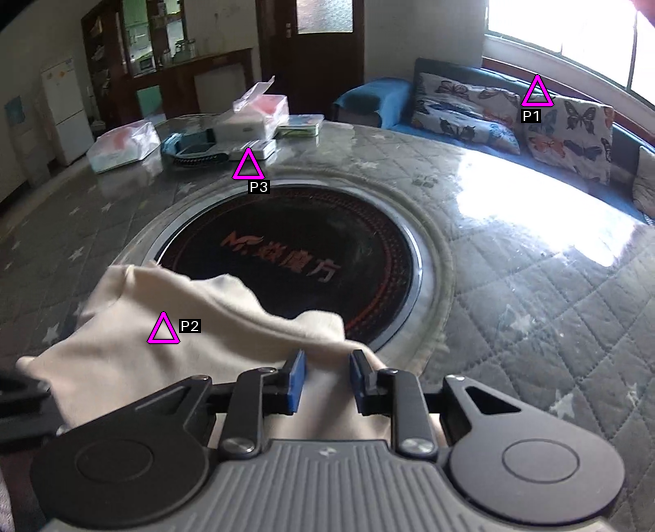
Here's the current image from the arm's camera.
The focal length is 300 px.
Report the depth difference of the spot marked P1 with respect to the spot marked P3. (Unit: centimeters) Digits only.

85

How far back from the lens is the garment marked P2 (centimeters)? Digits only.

17

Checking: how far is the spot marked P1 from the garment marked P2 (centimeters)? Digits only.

212

